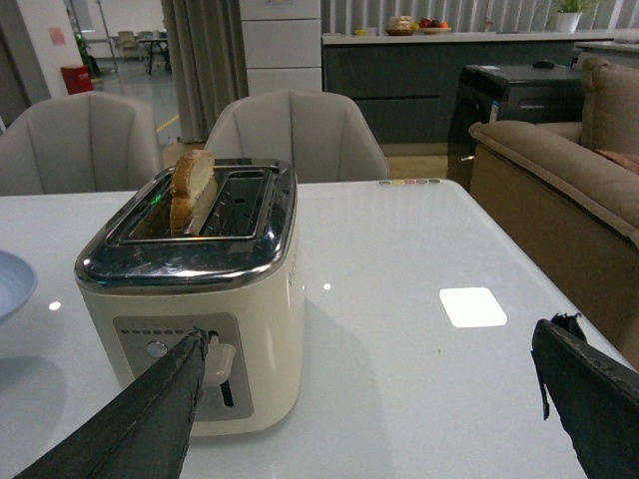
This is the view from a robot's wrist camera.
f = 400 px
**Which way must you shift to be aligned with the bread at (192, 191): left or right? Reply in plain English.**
In the photo, the bread at (192, 191) is found to the left of the gripper.

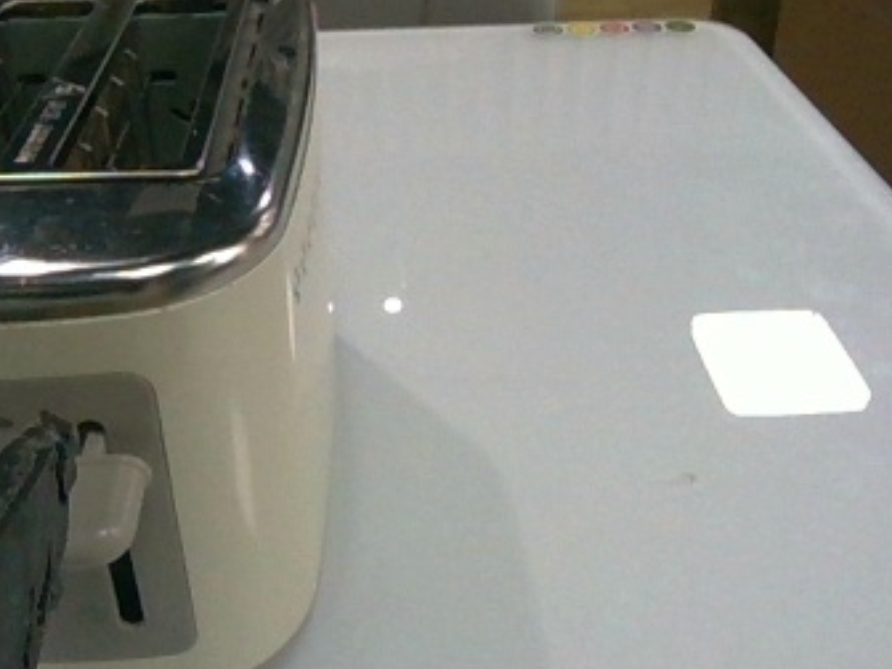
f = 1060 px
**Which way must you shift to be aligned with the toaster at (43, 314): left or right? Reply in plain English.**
In the photo, the toaster at (43, 314) is found to the left of the gripper.

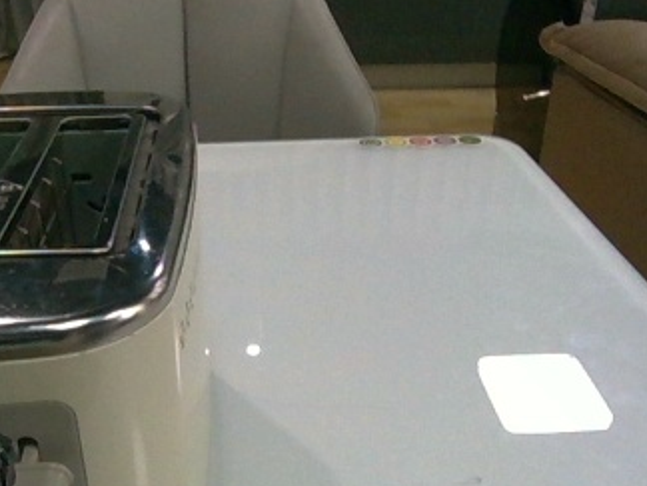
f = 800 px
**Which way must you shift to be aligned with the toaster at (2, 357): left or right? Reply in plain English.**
In the photo, the toaster at (2, 357) is found to the left of the gripper.

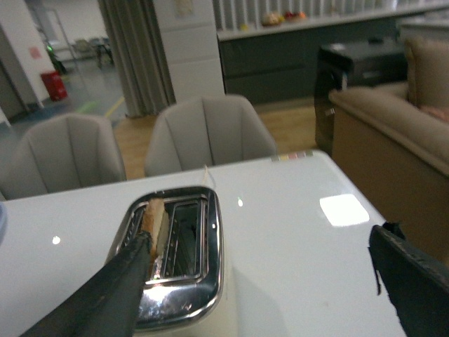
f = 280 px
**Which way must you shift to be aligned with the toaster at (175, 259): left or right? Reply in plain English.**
In the photo, the toaster at (175, 259) is found to the left of the gripper.

